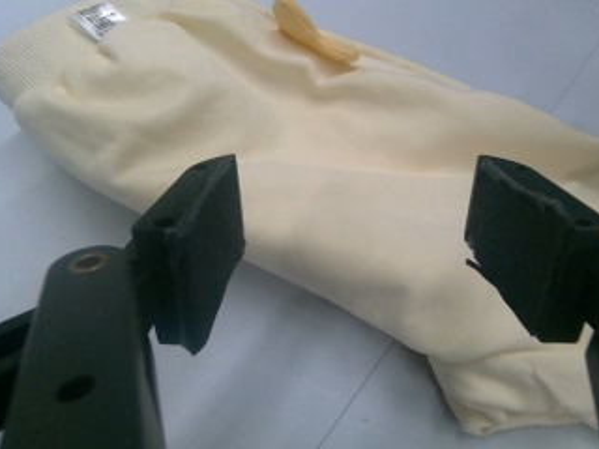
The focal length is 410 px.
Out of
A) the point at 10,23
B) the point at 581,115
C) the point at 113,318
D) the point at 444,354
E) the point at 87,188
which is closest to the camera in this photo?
the point at 113,318

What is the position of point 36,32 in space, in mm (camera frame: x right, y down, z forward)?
(-102, -75, 165)

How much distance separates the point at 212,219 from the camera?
0.094m

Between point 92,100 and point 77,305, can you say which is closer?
point 77,305

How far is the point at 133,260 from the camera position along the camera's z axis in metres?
0.080

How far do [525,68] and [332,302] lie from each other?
0.245 meters

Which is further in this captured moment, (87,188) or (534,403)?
(87,188)

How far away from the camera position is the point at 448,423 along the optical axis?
159 millimetres

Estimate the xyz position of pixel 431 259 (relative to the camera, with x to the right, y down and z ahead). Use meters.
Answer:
(0.051, 0.013, 0.153)

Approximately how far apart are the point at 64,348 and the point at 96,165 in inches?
4.33

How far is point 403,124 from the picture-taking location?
203 millimetres

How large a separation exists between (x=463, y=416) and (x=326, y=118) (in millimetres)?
147

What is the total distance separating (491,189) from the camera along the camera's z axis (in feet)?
0.322

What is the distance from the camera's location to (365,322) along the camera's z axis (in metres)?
0.176

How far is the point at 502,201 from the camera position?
3.69 inches

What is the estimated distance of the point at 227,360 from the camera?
16.0 cm
